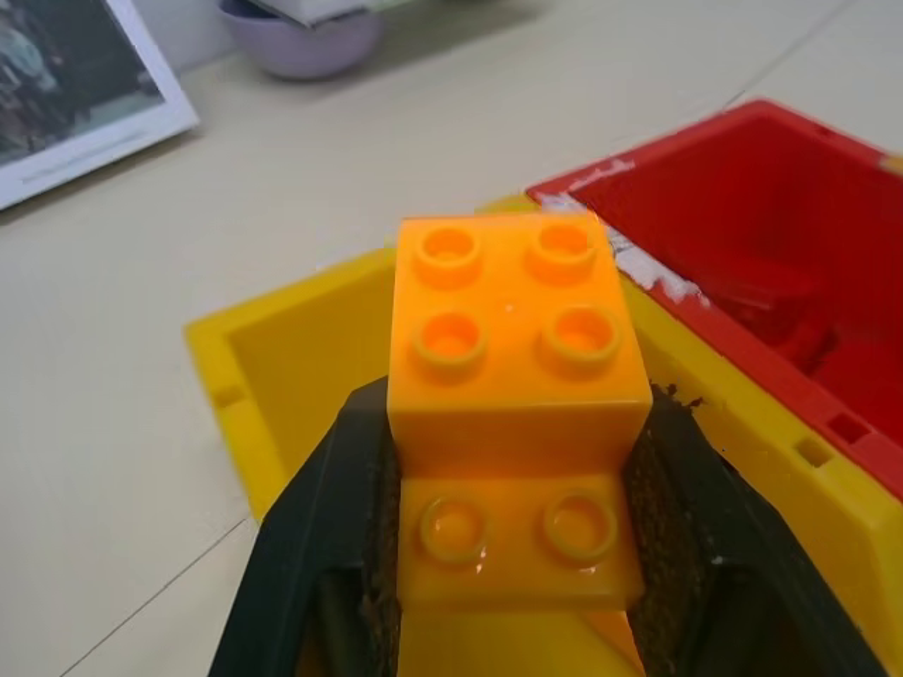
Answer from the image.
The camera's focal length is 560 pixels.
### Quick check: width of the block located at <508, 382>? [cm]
3 centimeters.

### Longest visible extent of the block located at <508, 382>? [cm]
6 centimeters.

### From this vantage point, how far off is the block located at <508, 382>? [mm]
73 millimeters.

